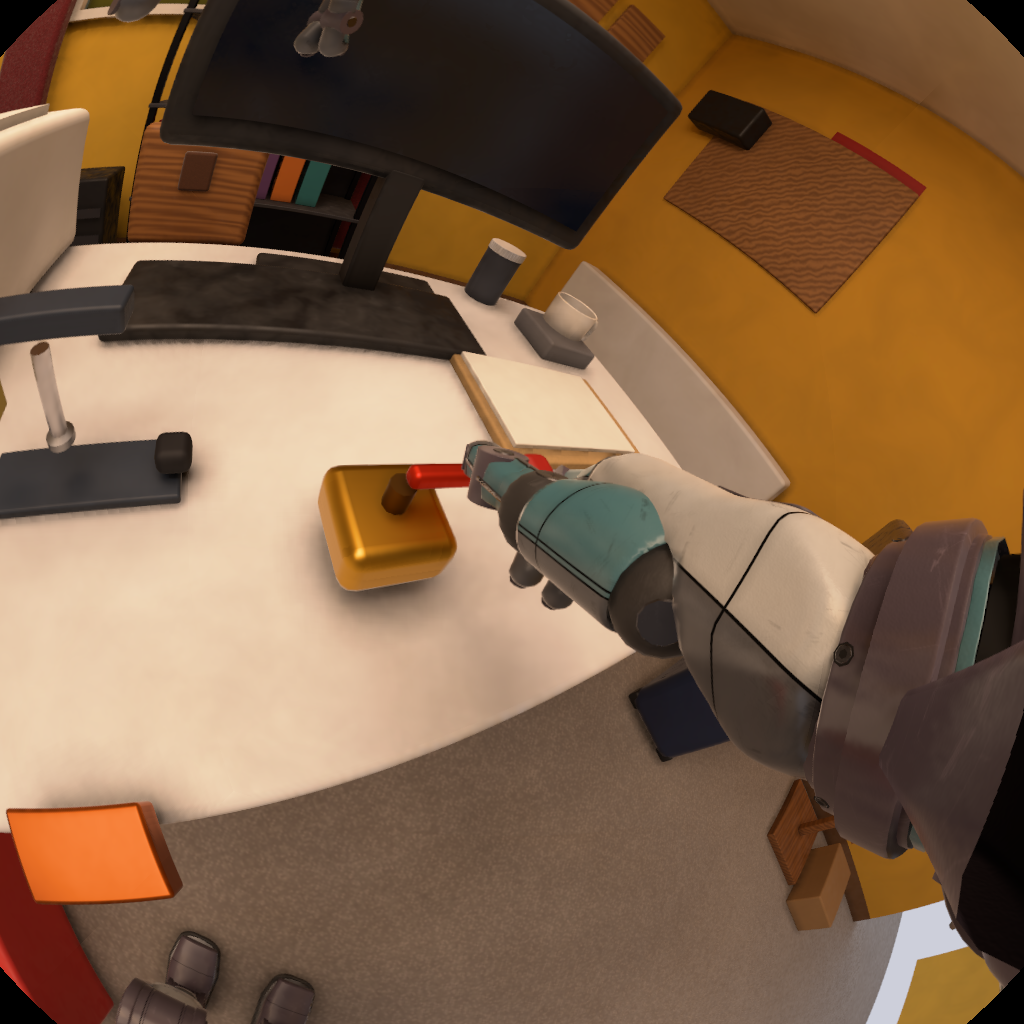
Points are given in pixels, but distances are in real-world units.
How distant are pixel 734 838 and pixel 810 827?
0.53 m

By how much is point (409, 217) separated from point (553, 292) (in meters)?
1.11

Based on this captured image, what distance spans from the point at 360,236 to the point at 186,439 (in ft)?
1.21

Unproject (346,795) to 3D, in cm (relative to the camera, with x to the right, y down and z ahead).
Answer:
(-36.0, 61.7, 70.0)

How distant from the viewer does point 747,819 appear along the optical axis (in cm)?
115.3

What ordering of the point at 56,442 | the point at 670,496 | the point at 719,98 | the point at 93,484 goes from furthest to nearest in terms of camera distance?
the point at 719,98, the point at 93,484, the point at 56,442, the point at 670,496

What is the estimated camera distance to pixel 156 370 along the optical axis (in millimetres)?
272

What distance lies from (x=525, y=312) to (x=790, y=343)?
152.4 centimetres

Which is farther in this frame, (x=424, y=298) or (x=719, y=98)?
(x=719, y=98)

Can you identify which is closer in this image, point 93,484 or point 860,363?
point 93,484

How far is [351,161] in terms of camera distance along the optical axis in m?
0.33

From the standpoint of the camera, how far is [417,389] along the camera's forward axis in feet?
1.49

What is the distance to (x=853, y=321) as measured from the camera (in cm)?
122.4

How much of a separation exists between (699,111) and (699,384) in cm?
169.8

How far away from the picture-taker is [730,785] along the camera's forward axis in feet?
4.03

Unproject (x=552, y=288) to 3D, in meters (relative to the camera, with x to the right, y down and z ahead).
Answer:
(0.280, -1.545, 2.561)

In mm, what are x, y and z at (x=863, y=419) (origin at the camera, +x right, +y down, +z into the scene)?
(1487, -391, 1270)

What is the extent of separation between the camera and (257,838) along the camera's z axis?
53.8cm

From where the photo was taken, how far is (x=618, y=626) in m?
0.10

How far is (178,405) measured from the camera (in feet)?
0.89

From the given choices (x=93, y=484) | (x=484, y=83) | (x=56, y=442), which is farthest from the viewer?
(x=484, y=83)

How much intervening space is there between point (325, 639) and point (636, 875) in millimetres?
1267

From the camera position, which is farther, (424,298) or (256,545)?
(424,298)
